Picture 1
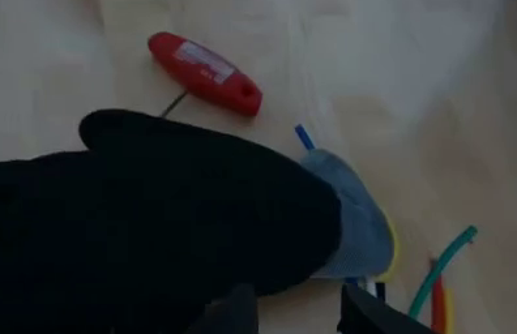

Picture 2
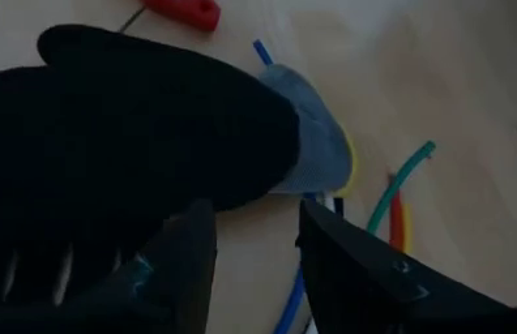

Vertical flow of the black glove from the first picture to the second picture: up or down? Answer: Up.
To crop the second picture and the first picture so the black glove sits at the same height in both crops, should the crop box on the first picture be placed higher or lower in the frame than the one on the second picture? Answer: Lower.
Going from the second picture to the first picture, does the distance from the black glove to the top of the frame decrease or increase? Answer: Increase.
